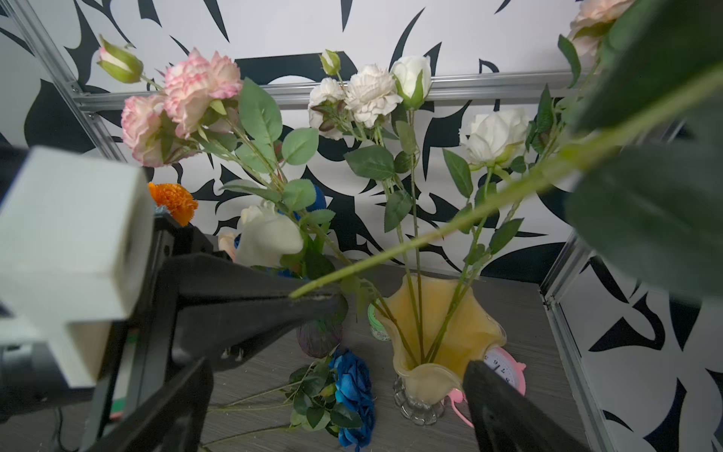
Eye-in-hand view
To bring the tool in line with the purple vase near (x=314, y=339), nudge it left.
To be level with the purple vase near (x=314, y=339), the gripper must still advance 27 cm.
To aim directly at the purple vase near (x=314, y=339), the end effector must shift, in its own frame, down.
